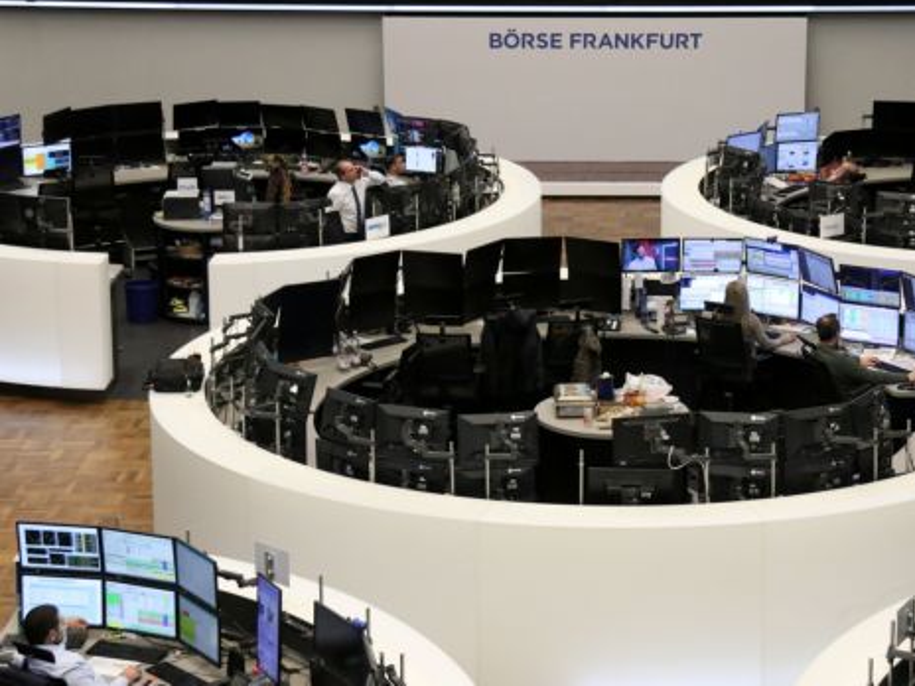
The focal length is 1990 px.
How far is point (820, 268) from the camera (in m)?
12.36
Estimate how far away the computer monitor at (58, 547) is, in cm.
809.4
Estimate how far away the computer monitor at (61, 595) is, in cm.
813.3
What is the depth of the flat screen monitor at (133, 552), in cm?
803.1
